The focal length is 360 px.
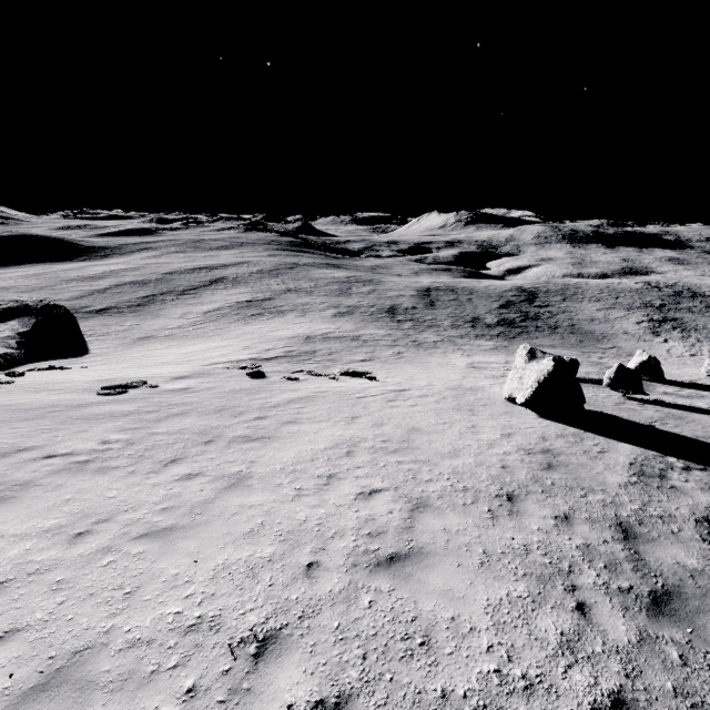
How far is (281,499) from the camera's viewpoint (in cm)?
754

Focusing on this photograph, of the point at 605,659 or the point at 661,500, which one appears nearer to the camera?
the point at 605,659

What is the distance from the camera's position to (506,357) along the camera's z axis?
1278 inches

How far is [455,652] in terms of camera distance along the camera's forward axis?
4.48m

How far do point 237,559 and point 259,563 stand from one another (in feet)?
1.19

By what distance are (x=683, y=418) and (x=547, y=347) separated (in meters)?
27.8

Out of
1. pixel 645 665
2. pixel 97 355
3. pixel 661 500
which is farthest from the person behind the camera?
pixel 97 355

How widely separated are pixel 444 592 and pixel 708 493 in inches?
317

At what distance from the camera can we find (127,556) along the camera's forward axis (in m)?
5.74

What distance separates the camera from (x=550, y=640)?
474 centimetres

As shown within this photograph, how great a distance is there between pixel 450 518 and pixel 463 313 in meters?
48.2

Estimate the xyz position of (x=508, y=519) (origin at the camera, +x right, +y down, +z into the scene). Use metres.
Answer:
(3.13, 3.36, 7.24)

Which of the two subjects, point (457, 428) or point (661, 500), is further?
point (457, 428)

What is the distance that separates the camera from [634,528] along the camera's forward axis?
7227 millimetres

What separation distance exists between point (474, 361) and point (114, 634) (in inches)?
1100

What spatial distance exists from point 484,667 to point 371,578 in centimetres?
183

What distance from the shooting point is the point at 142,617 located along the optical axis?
4.65 metres

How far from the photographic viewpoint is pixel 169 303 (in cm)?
5978

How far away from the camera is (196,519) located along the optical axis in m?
6.80

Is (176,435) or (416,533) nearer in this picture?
(416,533)

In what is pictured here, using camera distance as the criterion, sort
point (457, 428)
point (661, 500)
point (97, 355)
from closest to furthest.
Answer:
point (661, 500) → point (457, 428) → point (97, 355)

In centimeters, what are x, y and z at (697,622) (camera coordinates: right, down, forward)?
(505, 395, 523)

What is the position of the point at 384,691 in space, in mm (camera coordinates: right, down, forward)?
(330, 3777, 3982)
